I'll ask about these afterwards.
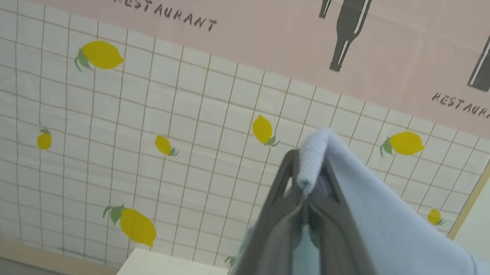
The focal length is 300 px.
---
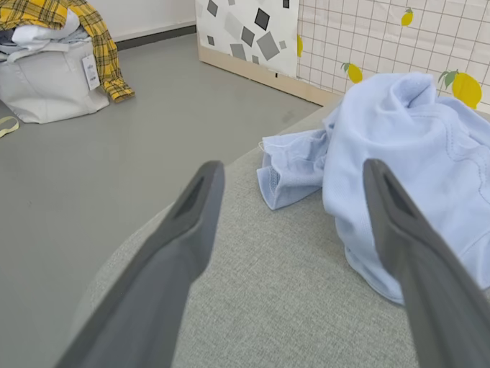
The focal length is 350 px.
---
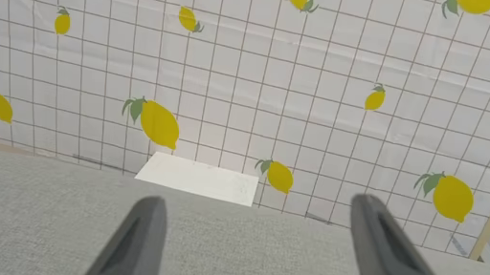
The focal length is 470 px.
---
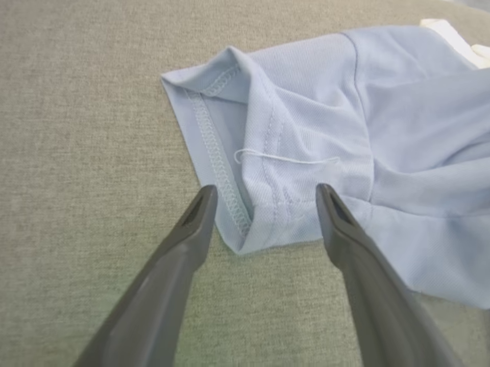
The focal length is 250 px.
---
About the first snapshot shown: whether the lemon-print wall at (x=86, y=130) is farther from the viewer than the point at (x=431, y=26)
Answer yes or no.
Yes
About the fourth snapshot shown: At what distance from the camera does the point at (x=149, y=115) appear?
About 14.5 centimetres
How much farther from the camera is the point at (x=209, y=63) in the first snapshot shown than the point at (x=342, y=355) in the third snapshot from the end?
32.8 centimetres
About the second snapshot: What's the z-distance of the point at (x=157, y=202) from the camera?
About 95.1 centimetres
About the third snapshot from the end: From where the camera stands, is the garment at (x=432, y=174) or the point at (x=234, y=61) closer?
The garment at (x=432, y=174)
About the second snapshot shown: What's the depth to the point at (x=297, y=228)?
About 30.3 centimetres
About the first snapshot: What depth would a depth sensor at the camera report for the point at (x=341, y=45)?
About 50.8 centimetres
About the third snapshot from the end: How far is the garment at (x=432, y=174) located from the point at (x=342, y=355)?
About 14.2 centimetres
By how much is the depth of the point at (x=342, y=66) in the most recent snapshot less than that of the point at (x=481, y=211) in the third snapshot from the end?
8.9 centimetres
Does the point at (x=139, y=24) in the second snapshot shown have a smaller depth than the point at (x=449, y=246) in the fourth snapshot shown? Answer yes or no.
No
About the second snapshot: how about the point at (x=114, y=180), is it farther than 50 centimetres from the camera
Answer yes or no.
Yes
